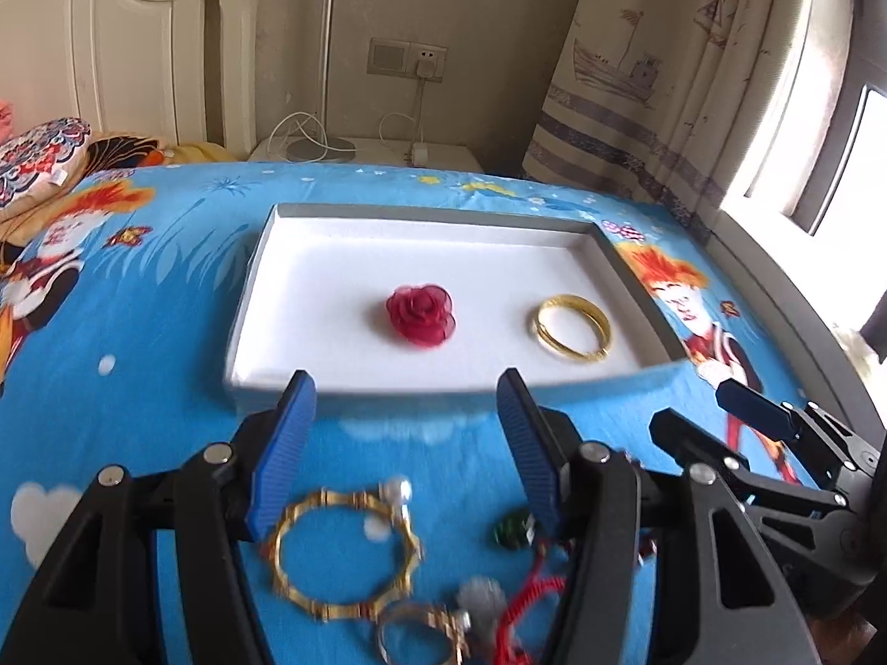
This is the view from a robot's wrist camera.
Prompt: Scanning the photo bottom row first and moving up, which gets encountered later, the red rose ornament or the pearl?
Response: The red rose ornament.

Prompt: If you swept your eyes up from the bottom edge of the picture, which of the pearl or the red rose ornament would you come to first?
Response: The pearl.

